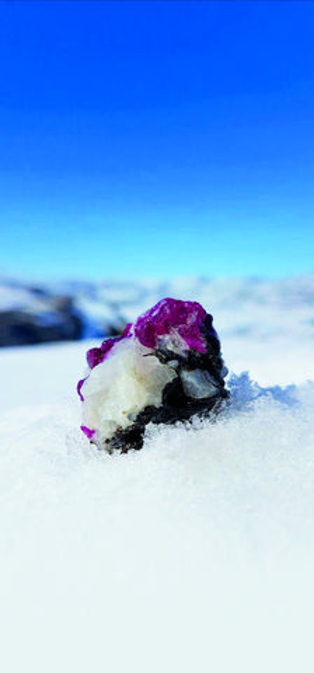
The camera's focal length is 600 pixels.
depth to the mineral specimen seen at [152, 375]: 15.8 cm.
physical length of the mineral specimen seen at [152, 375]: 4.5 cm.
